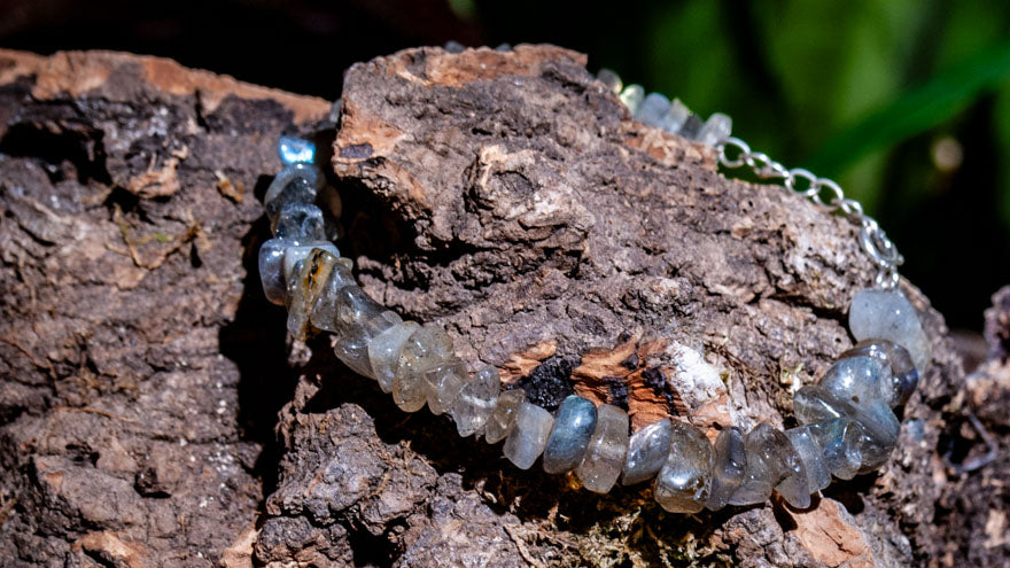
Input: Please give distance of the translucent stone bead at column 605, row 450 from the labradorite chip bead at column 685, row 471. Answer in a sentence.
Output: The real-world distance between the translucent stone bead at column 605, row 450 and the labradorite chip bead at column 685, row 471 is approximately 0.8cm.
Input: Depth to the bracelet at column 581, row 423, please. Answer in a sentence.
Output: The bracelet at column 581, row 423 lies at roughly 15.0cm from the camera.
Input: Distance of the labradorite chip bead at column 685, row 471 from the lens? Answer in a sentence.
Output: The distance from the camera to the labradorite chip bead at column 685, row 471 comes out to 14.8cm.
